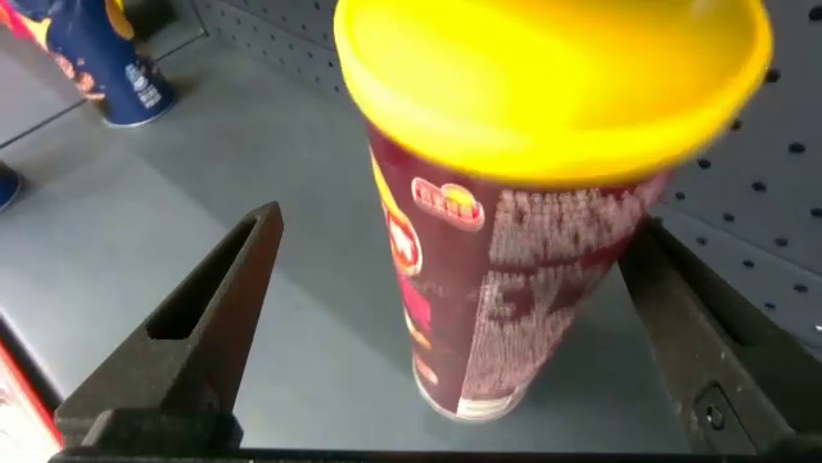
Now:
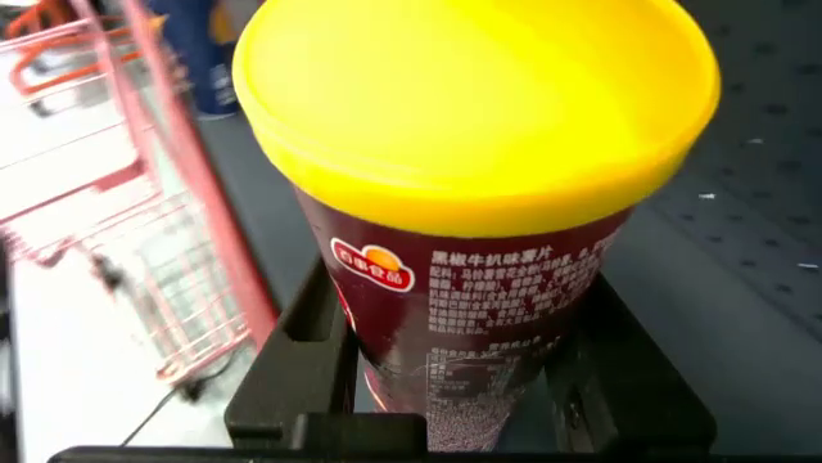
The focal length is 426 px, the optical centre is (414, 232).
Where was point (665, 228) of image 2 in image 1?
hidden
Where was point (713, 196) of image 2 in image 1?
hidden
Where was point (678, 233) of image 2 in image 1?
hidden
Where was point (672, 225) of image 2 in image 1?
hidden
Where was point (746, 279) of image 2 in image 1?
hidden
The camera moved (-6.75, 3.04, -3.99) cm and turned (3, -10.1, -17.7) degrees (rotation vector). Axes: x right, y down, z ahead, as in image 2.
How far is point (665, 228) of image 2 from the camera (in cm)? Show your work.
Same point in image 1: hidden, so can't triangulate
Estimated depth ≈ 33.1 cm
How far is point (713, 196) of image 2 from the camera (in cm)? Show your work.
Same point in image 1: hidden, so can't triangulate
Estimated depth ≈ 29.7 cm
